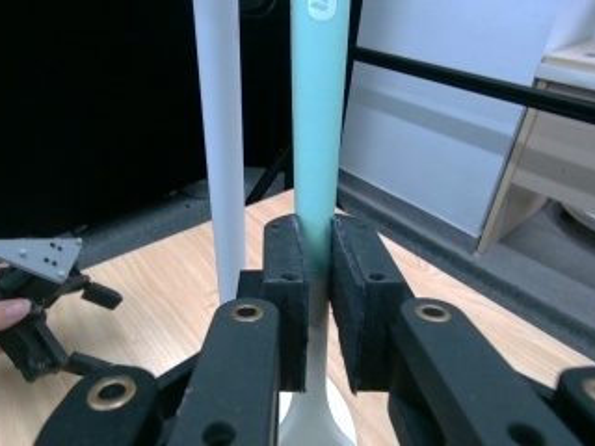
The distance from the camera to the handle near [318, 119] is 9 cm.
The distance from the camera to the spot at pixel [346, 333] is 9 cm.
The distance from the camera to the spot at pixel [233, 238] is 23 cm.
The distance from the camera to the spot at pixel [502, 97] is 105 cm.
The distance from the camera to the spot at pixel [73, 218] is 151 cm.
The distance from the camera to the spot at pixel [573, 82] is 116 cm.
